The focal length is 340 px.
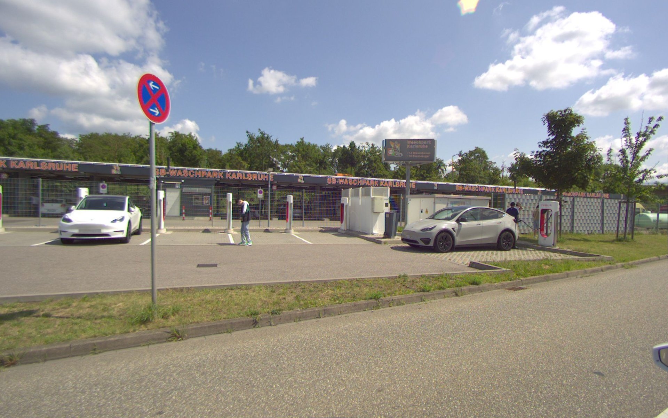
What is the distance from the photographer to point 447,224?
39.2ft

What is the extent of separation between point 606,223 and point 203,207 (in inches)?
1124

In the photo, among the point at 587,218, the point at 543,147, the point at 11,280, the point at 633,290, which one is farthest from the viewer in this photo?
the point at 587,218

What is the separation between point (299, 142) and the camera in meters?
77.7

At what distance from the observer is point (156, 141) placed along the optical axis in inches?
3008

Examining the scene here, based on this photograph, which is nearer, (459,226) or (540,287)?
(540,287)

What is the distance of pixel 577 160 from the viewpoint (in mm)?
13830

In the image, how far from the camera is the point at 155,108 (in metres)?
4.41

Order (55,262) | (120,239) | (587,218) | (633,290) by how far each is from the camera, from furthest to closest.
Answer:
(587,218), (120,239), (55,262), (633,290)

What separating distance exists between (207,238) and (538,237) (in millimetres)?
13010

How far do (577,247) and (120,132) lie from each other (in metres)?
87.5

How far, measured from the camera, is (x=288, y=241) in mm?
13226

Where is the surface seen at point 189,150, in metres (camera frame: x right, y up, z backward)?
(-25.12, 9.95, -58.41)

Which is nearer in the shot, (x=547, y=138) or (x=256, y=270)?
(x=256, y=270)

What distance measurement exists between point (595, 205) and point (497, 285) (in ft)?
60.1

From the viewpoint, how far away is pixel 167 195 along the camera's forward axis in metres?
27.4

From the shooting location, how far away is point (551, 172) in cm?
1501

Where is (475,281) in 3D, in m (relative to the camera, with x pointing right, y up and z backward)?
(2.82, -1.37, -6.97)

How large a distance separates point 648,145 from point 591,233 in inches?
191

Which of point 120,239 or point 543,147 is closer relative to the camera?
point 120,239

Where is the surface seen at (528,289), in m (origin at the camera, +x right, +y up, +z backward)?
(3.82, -1.49, -6.80)

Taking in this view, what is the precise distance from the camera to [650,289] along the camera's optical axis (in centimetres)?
688

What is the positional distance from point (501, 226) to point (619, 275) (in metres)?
4.89
